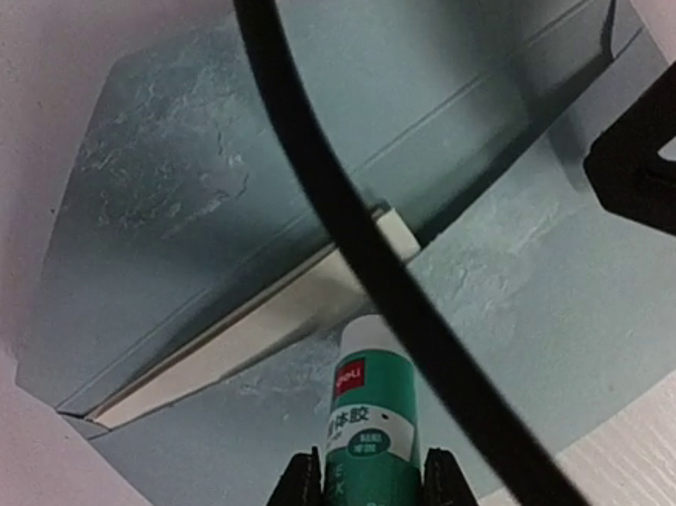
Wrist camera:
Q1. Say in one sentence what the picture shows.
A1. A robot gripper's view of a green glue stick in front of a blue-grey box-like object with a long opening, with a black band crossing the view.

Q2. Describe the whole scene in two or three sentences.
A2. A green glue stick with a white cap and a red deli logo is at the bottom of the view, between the dark tips of a gripper. Behind it is a blue-grey, box-like object with a textured surface and a long opening, with a pale strip along part of it. A black cable-like band crosses the view diagonally, and the surroundings are pale pinkish white.

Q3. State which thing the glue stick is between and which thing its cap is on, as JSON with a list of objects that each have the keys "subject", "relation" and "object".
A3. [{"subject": "glue stick", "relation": "between", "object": "dark gripper tips"}, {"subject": "white cap", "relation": "on", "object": "glue stick"}]

Q4. Tell which is farther away: pixel [33, 281] or pixel [94, 10].
A4. pixel [33, 281]

